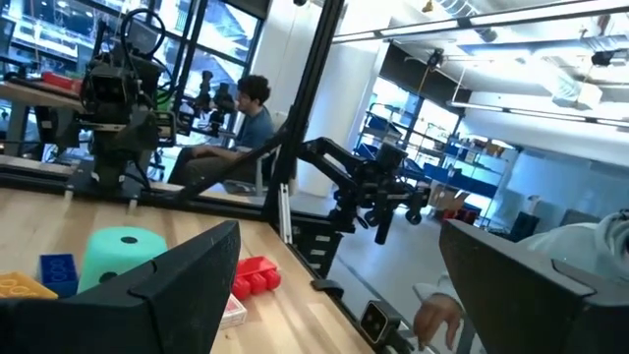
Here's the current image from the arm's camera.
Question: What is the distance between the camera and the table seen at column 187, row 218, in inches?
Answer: Maybe 26.5 inches.

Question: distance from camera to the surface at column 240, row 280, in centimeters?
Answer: 45.6 centimeters, roughly.

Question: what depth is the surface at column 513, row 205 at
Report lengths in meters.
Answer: Around 4.759 meters.

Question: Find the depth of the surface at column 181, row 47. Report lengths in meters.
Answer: I'd estimate 3.517 meters.

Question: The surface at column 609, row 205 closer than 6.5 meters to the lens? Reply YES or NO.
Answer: YES

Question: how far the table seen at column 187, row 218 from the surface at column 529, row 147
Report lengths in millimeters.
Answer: About 5292 millimeters, straight-line.

